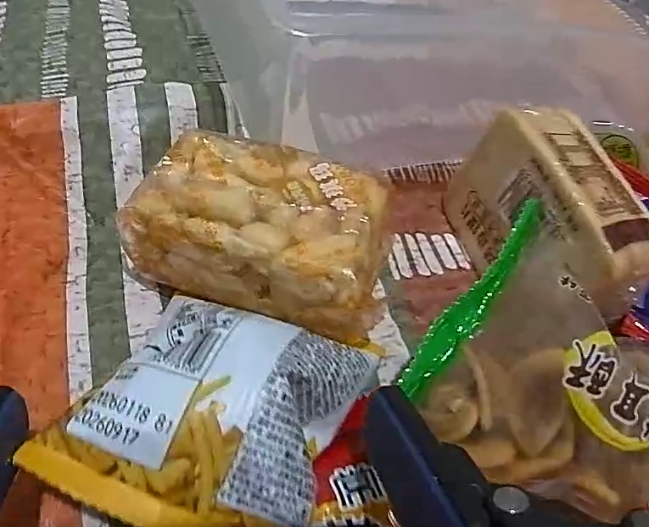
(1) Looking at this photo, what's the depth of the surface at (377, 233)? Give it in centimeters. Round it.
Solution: 15
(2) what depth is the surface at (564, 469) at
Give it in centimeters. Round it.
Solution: 11
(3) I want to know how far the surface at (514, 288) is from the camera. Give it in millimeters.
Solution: 142
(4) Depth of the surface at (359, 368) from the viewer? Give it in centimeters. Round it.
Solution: 14
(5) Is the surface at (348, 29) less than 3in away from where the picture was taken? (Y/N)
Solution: N
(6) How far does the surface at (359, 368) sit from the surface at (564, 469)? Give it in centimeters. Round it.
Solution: 6
